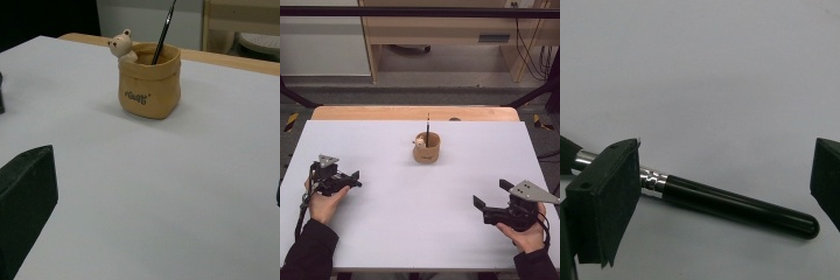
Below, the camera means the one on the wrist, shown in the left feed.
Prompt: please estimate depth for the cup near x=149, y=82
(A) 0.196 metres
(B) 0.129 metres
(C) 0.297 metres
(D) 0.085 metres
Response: C

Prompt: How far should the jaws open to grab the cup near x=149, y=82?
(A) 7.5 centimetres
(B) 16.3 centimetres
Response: A

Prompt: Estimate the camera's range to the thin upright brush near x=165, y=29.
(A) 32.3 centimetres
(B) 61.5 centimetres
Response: A

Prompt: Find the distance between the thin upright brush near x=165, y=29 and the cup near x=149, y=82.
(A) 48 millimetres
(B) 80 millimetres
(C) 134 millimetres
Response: B

